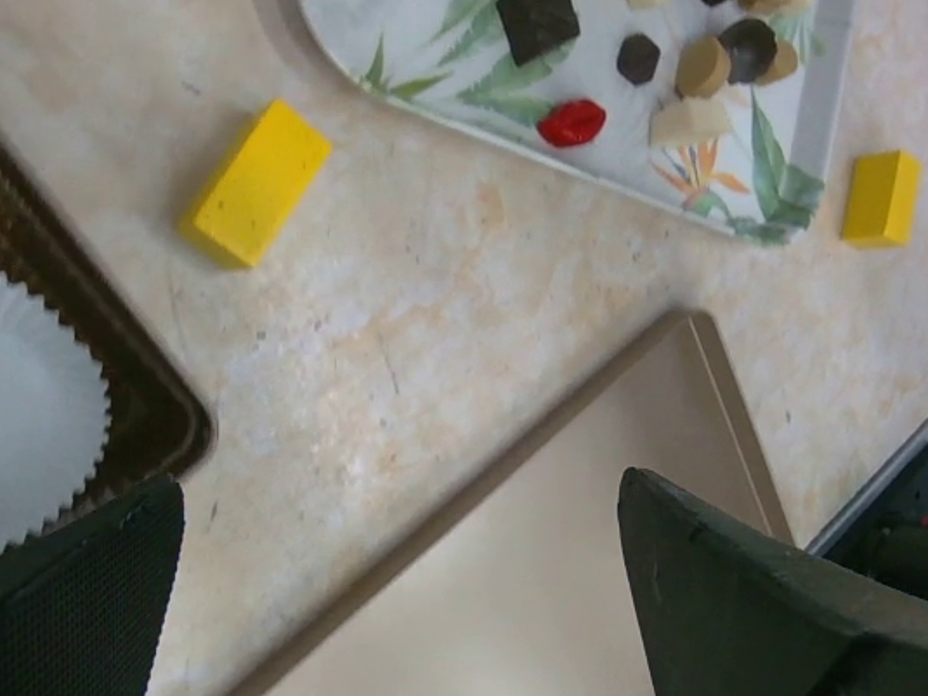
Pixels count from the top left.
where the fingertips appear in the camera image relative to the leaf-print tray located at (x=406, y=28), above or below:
Below.
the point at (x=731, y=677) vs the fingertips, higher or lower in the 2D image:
Lower.
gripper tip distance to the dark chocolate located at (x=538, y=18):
23.0 cm.
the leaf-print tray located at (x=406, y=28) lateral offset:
Right 0.2 cm.
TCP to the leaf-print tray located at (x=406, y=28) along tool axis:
20.8 cm.
